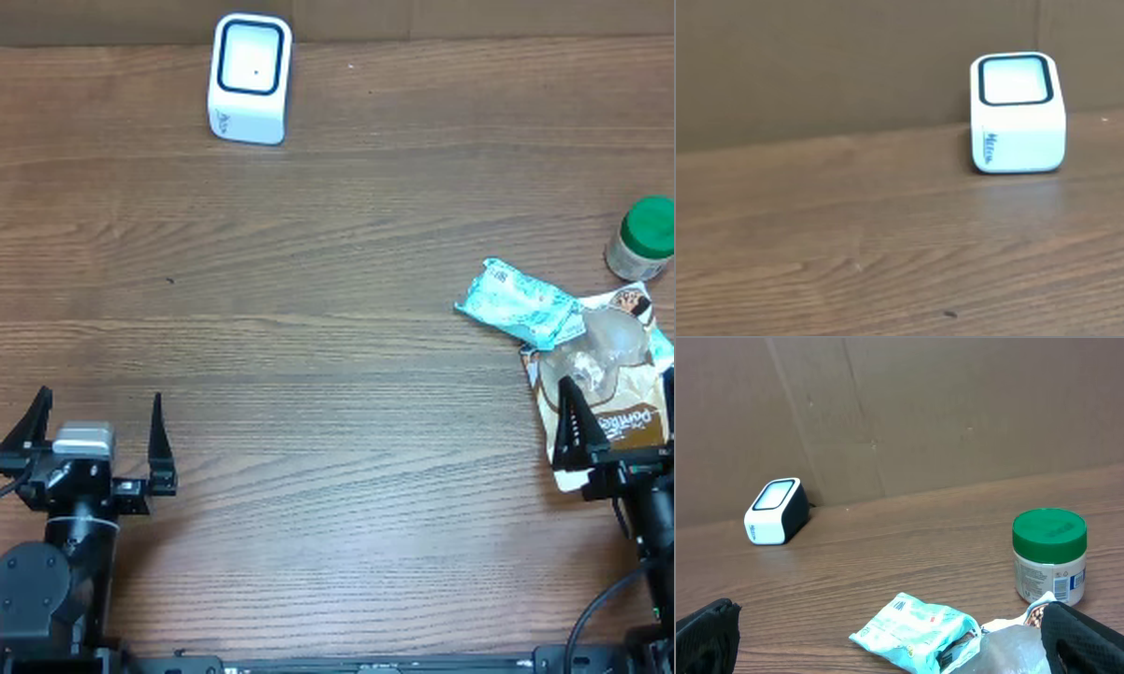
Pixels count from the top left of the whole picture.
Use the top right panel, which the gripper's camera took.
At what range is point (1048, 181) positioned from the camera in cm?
47.8

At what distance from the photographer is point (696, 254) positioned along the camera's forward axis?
0.431 m

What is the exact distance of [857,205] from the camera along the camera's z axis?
475 mm

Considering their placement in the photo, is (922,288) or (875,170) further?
(875,170)

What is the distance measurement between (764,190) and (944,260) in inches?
8.97

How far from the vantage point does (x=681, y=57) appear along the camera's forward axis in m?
0.612

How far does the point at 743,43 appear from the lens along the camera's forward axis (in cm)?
60.3

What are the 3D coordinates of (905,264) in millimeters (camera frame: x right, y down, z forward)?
(5, 76, 386)

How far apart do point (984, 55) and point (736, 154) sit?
317 millimetres

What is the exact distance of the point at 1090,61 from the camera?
23.68 inches

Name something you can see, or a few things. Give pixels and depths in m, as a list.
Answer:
- plain brown cardboard wall (725, 23): 0.592 m

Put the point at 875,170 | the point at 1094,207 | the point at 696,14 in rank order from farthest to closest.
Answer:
1. the point at 696,14
2. the point at 875,170
3. the point at 1094,207

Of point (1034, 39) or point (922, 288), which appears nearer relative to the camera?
point (922, 288)

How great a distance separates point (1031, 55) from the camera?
537mm

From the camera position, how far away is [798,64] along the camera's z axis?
2.011 feet

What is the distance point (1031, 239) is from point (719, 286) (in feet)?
0.823

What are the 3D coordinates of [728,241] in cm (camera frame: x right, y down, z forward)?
(-15.2, 6.6, 44.3)

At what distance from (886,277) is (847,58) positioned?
32.0 cm
